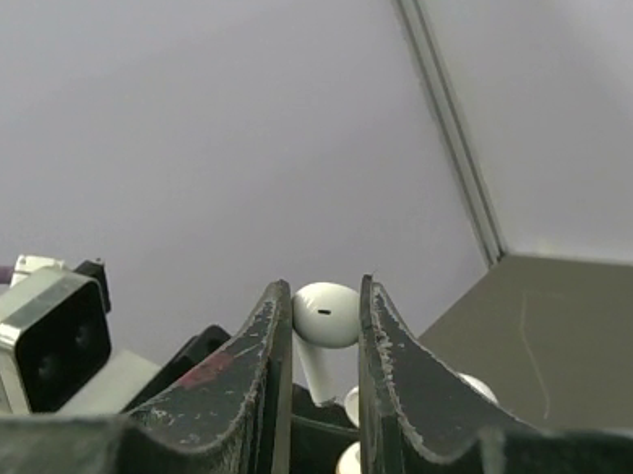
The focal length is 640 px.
Let me know the depth of the surface at (62, 275). Give it in inches. ~9.4 inches.
How much distance separates the camera from the surface at (104, 91), in inches? ~25.2 inches.
Figure out whether the surface at (479, 203) or the surface at (0, 20) is nearer the camera. The surface at (0, 20).
What's the distance from my viewpoint to the surface at (589, 340), in inches? ~27.2 inches.
how far away is the surface at (127, 330) from the camera in this shot
Give it in inches. ~26.3 inches.
